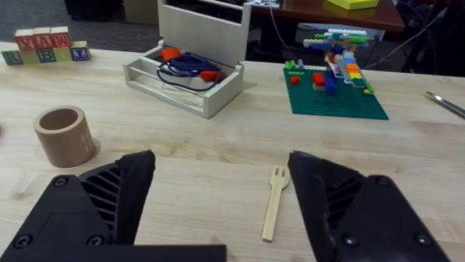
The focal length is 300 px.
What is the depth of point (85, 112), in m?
0.477
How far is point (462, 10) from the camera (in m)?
1.290
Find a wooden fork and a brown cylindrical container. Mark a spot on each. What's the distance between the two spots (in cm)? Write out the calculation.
Wooden fork: at (273, 200), depth: about 35.1 cm
Brown cylindrical container: at (64, 136), depth: about 35.5 cm
Offset in the image plane: about 26.1 cm
Depth offset = 35.5 - 35.1 = 0.4 cm
Distance = sqrt(offset in the image plane^2 + depth offset^2) = sqrt(26.1^2 + 0.4^2) = 26.1 cm
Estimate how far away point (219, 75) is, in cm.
50.8
